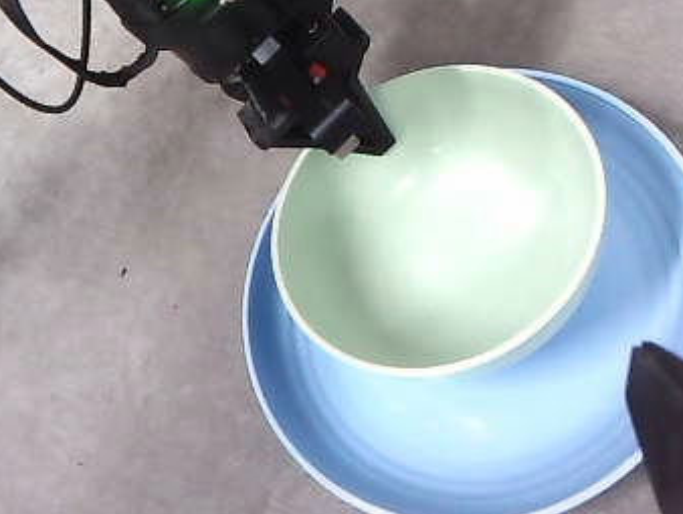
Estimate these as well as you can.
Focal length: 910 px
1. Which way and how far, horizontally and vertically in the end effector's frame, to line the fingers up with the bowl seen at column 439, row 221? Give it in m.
0.067 meters right, 0.107 meters down
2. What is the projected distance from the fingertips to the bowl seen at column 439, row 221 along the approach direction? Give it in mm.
272 millimeters
